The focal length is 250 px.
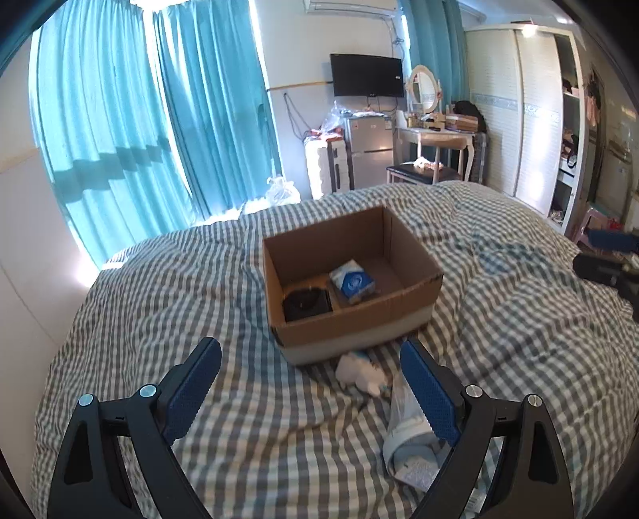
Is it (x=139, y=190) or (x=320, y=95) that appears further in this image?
(x=320, y=95)

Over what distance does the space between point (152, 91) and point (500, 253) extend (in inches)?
91.77

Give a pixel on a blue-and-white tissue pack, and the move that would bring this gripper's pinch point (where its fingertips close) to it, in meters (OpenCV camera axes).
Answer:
[352, 282], offset (0.070, -0.020, 0.270)

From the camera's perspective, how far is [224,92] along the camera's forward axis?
1.649 meters

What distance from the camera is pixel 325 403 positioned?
10.60 inches

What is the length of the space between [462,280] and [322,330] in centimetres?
28.0

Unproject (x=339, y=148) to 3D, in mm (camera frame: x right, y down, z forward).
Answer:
(234, -974, 1730)

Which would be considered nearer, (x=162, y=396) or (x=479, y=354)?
(x=162, y=396)

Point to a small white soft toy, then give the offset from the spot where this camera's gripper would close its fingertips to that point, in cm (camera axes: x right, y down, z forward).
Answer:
(357, 373), offset (6.0, 8.9, 15.5)

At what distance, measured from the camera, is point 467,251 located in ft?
1.416

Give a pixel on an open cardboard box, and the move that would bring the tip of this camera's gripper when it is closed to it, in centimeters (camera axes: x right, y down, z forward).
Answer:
[352, 319], offset (4.8, 1.6, 14.1)

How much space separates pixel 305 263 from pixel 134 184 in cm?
129.3

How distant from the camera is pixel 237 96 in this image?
1.719 meters

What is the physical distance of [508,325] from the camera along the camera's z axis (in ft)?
0.848

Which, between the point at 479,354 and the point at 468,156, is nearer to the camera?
the point at 479,354

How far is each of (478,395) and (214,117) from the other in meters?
2.405

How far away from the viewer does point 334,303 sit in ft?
1.324

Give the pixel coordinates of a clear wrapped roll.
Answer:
[405, 435]

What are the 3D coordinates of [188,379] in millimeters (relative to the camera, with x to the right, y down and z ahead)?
(-44, 39, 77)

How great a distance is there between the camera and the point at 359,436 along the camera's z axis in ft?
0.761

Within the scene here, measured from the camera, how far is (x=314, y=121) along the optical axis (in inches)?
75.93

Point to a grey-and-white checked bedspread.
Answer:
(191, 279)
